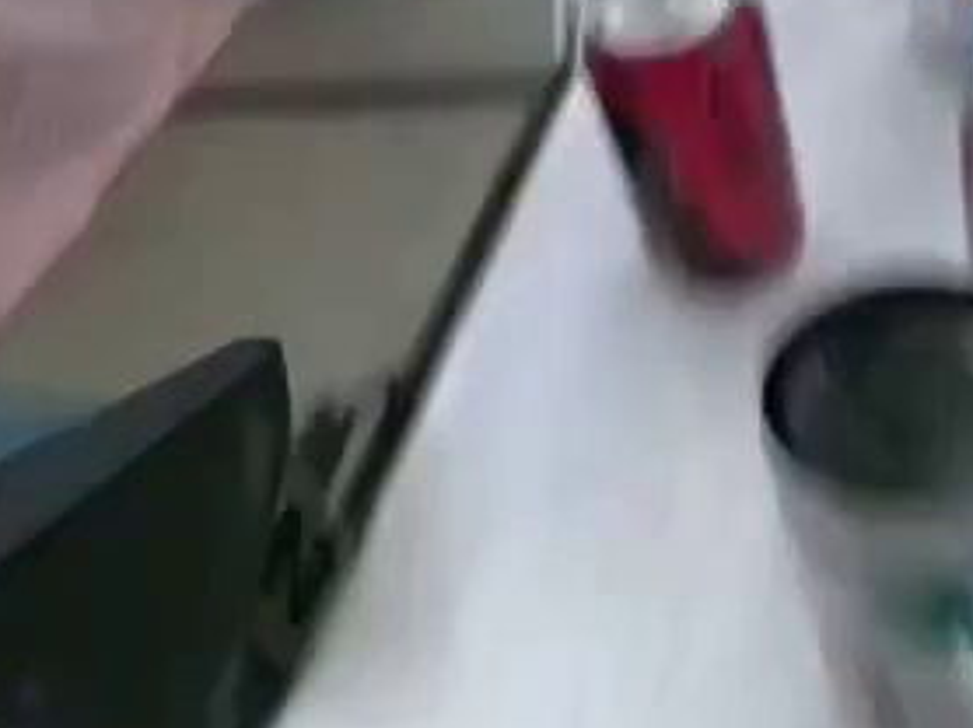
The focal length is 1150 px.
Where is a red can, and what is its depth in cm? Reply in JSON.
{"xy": [677, 47], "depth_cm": 36.4}
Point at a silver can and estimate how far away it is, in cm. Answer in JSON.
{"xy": [918, 372], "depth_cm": 21.4}
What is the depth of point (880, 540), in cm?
20.3
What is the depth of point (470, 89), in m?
0.628
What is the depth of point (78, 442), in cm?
8.1
